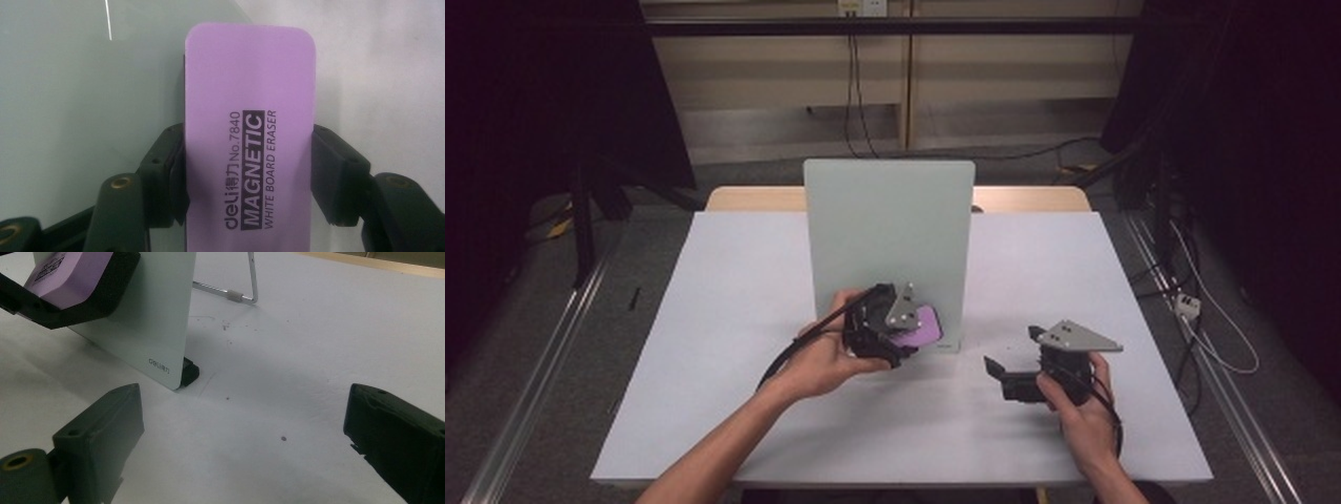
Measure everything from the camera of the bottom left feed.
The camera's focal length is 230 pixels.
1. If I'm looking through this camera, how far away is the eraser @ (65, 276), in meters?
0.126 m.
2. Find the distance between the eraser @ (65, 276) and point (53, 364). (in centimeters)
About 10.0 cm.
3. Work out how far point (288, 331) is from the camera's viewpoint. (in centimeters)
It's about 21.7 cm away.
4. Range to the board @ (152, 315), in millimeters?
Somewhere near 155 mm.
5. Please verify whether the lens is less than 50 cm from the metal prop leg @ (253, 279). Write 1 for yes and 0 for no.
1
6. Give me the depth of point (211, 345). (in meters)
Roughly 0.205 m from the viewpoint.
